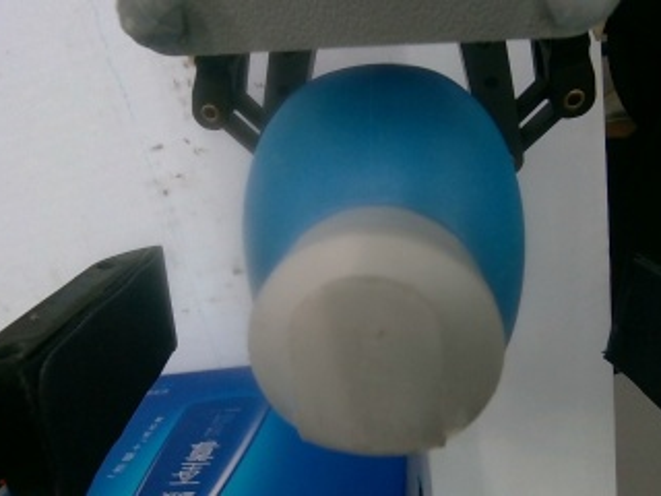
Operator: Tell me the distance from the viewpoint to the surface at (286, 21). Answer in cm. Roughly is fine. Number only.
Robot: 5
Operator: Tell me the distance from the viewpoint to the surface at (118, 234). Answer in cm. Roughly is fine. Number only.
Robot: 35
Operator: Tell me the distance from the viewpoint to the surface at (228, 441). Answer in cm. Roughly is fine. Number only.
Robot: 28
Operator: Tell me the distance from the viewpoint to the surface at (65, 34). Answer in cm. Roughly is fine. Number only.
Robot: 30
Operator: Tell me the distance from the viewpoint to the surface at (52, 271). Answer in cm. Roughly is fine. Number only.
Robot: 37
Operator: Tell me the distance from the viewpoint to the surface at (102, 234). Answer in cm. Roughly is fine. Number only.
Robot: 35
